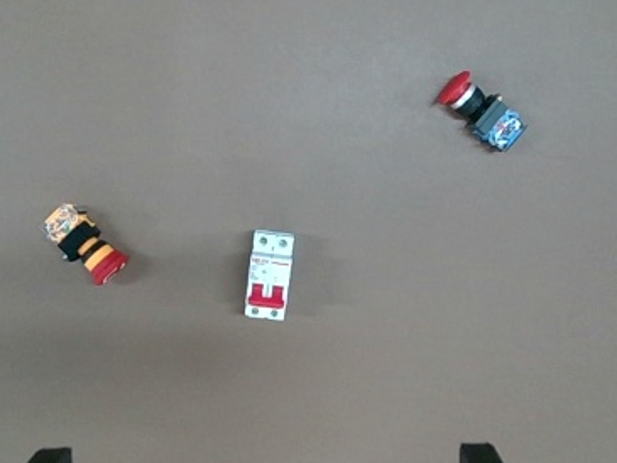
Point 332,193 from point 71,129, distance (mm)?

251

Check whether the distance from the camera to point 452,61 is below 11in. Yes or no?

No

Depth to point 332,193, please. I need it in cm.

62.3

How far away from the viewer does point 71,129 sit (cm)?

60.9

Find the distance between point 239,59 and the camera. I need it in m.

0.606

